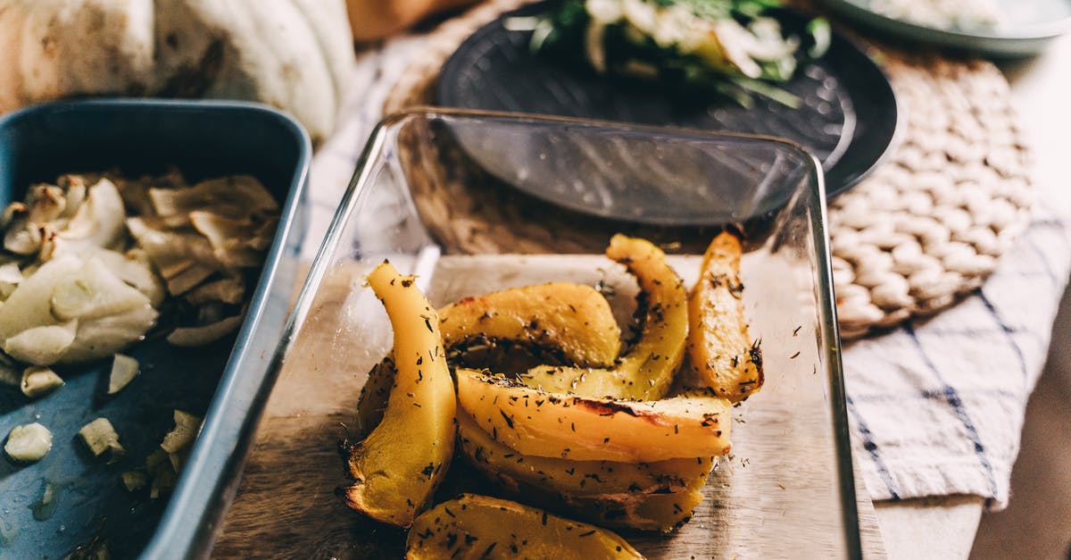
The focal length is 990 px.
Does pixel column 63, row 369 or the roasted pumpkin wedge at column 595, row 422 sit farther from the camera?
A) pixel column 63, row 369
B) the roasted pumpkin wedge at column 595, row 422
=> A
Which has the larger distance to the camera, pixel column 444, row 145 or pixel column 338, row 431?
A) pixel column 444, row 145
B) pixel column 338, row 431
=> A
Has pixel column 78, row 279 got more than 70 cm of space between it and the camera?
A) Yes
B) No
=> B
